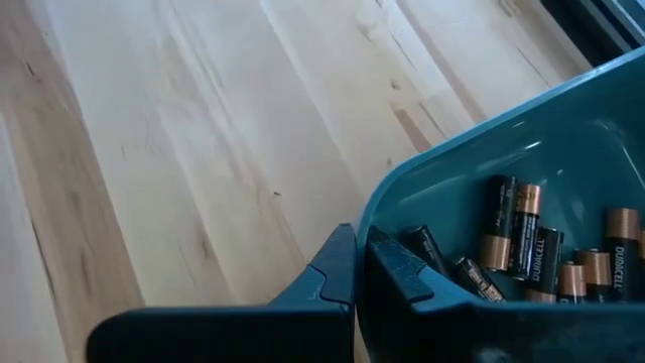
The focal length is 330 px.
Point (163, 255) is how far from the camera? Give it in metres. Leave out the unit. 0.182
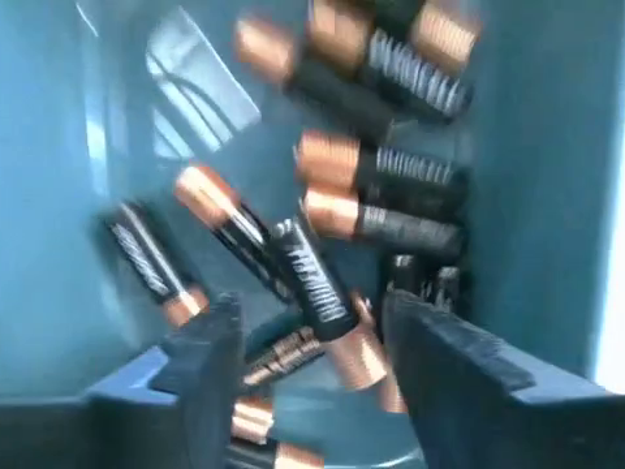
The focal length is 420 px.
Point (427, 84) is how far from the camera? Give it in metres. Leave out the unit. 0.121
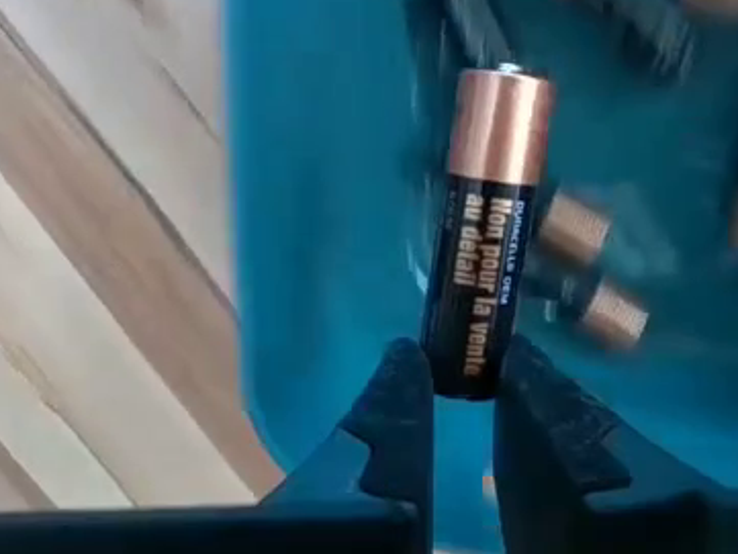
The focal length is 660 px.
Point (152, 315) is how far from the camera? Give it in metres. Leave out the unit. 0.235
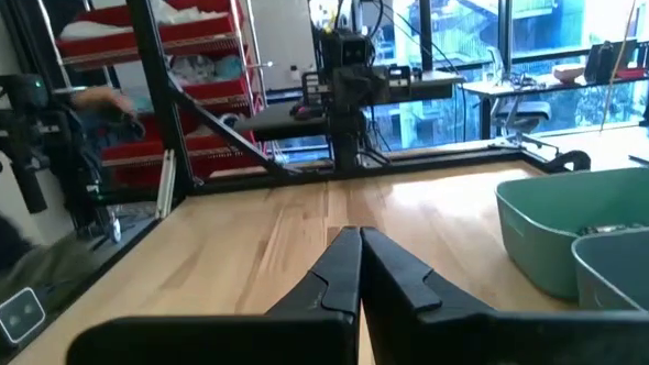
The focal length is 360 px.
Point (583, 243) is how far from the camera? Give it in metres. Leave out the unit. 0.284
